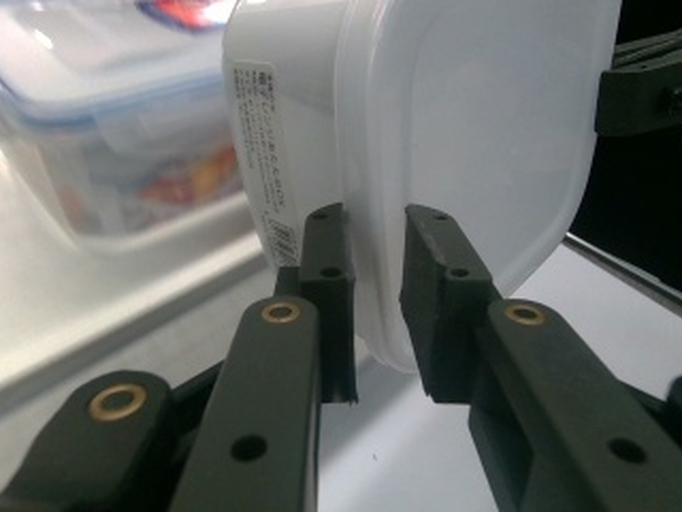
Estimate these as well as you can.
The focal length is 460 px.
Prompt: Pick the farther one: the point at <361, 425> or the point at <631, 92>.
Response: point at <361, 425>

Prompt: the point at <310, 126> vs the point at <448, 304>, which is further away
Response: point at <310, 126>

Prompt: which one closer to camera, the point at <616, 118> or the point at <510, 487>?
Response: point at <510, 487>

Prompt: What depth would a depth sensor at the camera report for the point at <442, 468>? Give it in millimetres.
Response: 347

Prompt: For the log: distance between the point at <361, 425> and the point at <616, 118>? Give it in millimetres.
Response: 281

